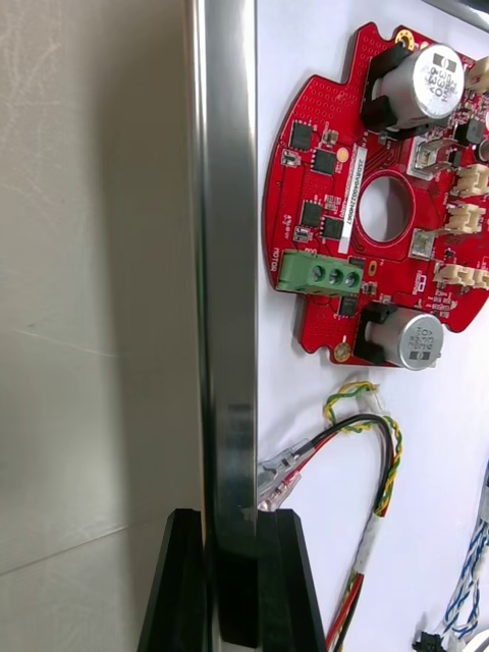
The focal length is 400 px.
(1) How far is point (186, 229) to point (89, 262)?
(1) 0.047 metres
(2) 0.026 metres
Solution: (2) 0.026 metres
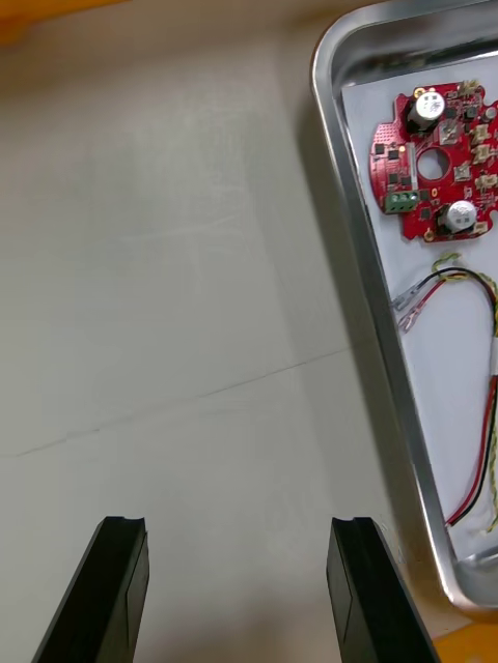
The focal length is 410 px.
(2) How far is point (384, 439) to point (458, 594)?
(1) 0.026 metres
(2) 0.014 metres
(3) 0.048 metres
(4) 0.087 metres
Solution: (4) 0.087 metres
